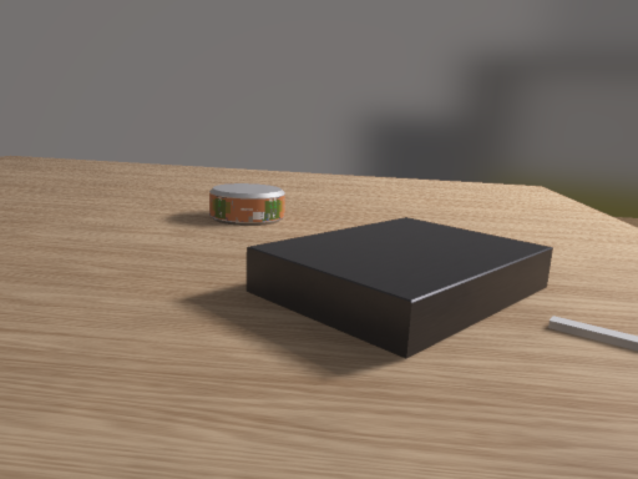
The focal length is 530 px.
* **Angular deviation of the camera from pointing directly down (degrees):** 76
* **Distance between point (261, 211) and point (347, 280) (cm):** 28.6
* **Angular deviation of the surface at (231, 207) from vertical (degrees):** 0
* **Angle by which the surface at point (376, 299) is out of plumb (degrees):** 0
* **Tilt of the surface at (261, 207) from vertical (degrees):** 0
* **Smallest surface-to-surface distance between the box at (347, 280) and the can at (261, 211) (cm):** 15.5
